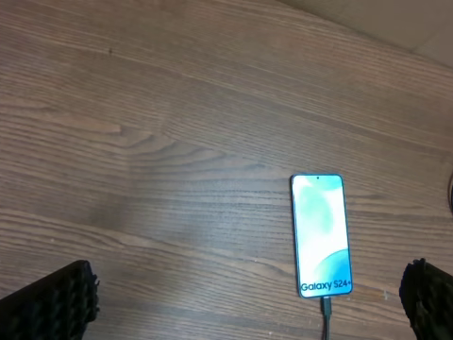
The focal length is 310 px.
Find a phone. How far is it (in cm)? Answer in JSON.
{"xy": [323, 254], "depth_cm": 40.0}
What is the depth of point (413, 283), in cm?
8.6
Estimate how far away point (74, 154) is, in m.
0.354
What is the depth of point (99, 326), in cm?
33.0
